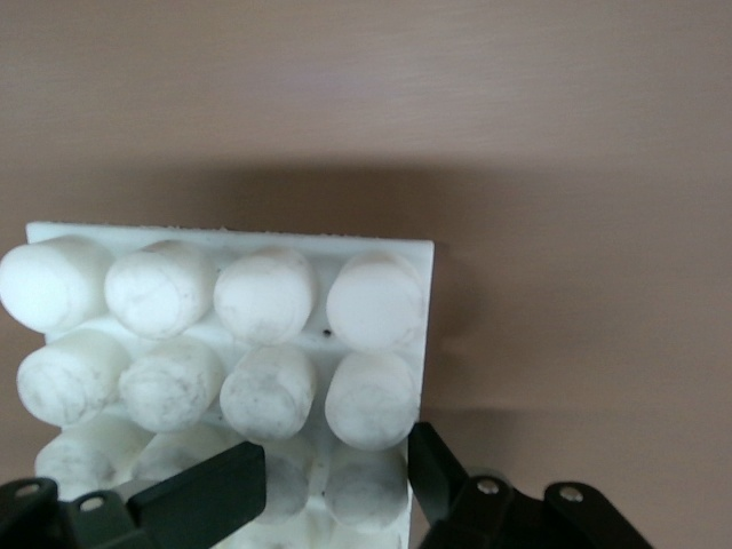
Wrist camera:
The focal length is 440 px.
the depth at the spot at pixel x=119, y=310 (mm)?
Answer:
approximately 131 mm
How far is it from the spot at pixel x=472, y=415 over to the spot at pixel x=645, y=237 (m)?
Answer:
approximately 0.088 m
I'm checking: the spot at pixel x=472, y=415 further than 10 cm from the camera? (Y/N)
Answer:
Y
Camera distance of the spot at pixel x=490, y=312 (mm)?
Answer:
approximately 159 mm
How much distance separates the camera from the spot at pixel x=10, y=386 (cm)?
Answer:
approximately 18.7 cm
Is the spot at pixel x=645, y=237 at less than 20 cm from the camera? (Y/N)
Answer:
Y
